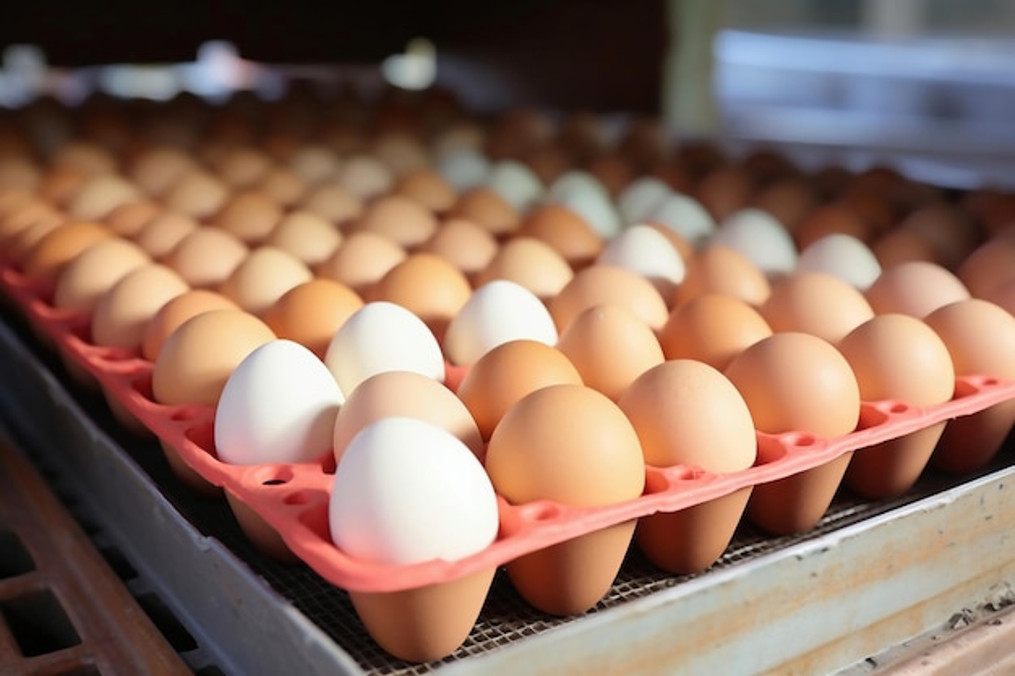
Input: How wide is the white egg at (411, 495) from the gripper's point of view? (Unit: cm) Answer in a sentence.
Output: The true width of the white egg at (411, 495) is 4.2 centimetres.
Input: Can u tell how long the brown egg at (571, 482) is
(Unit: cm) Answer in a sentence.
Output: The span of the brown egg at (571, 482) along its longest direction is 6.2 centimetres.
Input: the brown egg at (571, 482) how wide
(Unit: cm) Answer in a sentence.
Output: The real width of the brown egg at (571, 482) is roughly 4.0 centimetres.
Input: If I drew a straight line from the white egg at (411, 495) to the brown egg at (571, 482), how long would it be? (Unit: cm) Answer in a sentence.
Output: Measured in 3D, the distance from the white egg at (411, 495) to the brown egg at (571, 482) is 4.7 centimetres.
